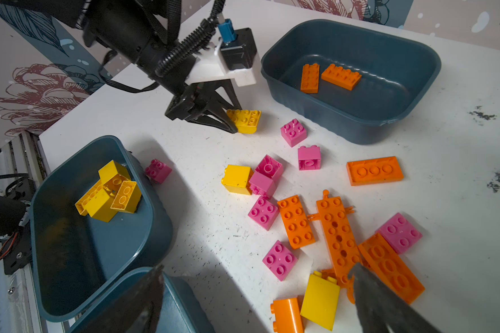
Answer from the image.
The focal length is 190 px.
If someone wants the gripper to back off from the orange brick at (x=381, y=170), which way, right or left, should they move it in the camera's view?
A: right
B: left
B
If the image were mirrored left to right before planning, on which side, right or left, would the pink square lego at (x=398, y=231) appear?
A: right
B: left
B
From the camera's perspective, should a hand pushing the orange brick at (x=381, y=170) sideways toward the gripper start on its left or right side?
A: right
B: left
A
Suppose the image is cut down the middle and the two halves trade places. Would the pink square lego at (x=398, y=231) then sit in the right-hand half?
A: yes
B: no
B
